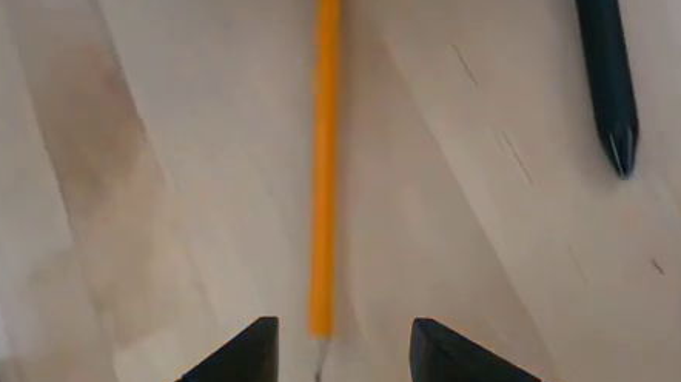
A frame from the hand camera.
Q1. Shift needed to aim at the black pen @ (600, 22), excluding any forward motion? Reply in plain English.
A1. 0.072 m to the right and 0.069 m up in the end effector's frame.

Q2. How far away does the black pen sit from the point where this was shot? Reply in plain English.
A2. Around 0.136 m.

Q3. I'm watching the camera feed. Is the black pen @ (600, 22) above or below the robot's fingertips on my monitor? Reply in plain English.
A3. In the picture, the black pen @ (600, 22) is above the robot's fingertips.

